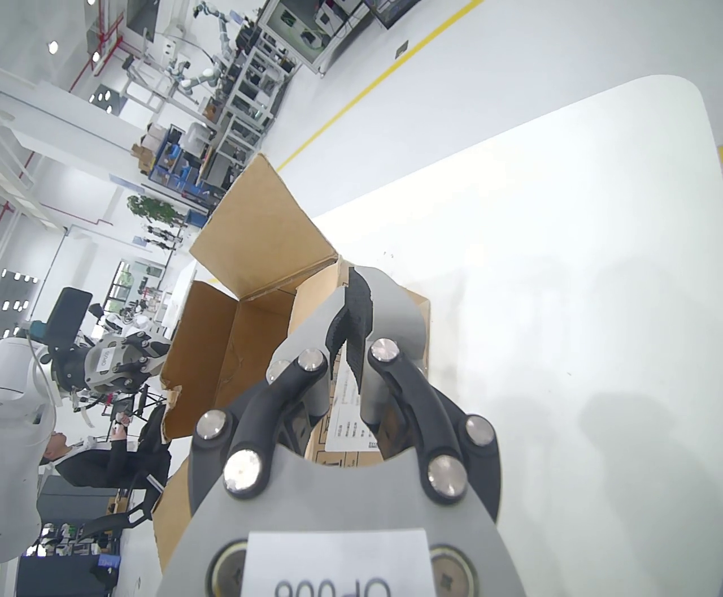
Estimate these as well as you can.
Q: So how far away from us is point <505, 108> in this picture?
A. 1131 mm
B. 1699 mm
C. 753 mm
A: A. 1131 mm
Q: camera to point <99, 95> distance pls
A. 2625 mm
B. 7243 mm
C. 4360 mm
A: C. 4360 mm
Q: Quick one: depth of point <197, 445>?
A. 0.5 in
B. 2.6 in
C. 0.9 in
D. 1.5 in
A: B. 2.6 in
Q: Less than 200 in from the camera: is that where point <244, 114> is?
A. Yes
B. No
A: A. Yes
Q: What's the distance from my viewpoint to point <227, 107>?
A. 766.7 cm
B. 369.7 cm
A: B. 369.7 cm
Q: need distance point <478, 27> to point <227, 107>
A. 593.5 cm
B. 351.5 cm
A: B. 351.5 cm
